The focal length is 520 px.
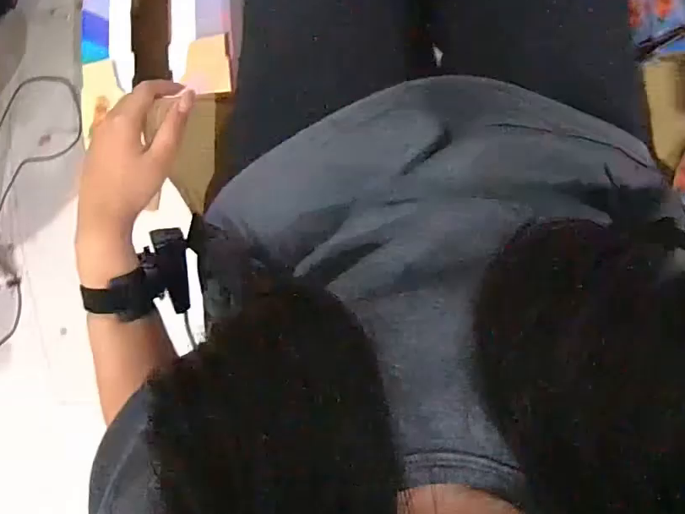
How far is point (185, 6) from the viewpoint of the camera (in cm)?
67.2

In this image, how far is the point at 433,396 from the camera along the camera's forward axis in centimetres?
19.6

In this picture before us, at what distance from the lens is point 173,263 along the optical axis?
0.428 meters

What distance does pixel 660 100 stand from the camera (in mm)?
414

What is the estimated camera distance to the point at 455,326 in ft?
0.704

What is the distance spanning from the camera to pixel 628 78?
34.3 centimetres

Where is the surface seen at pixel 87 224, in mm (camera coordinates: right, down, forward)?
(-200, -18, 369)

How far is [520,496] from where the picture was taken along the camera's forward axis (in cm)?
17.5

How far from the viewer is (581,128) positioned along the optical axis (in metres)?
0.361

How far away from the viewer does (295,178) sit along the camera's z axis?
14.69 inches

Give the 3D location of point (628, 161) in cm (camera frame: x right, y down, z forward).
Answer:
(22.2, -7.0, 35.6)

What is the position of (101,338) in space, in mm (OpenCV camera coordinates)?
(-190, 69, 374)
